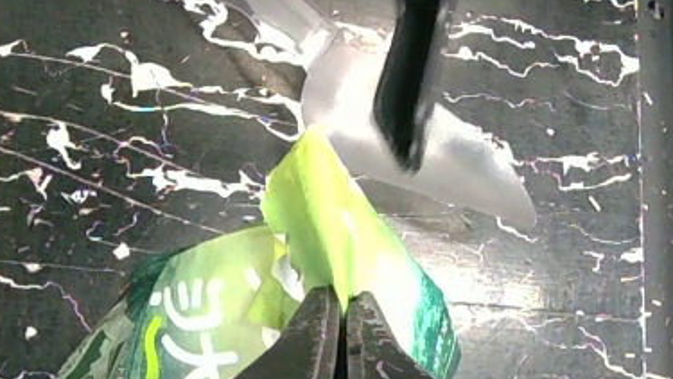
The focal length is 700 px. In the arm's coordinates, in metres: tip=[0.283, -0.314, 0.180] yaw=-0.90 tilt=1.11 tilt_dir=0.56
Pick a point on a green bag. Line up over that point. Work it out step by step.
Green bag: at (201, 309)
Spot straight below the gripper: (259, 345)
Error right in the image ≈ -0.028 m
Error up in the image ≈ 0.002 m
Image right, in the arm's axes = (cos(yaw), sin(yaw)) = (cos(-0.90), sin(-0.90)) = (0.622, -0.783)
Image up, in the arm's axes = (-sin(yaw), cos(yaw)) = (0.783, 0.622)
Move = error right × image right + error up × image up = -0.028 × (0.622, -0.783) + 0.002 × (0.783, 0.622) = (-0.016, 0.023) m
New position = tip + move = (0.283, -0.314) + (-0.016, 0.023) = (0.267, -0.291) m
Distance to move = √((-0.016)² + 0.023²) = 0.028 m
Lined up before moving (within 0.02 m)? 0.028 ≥ 0.02, so no
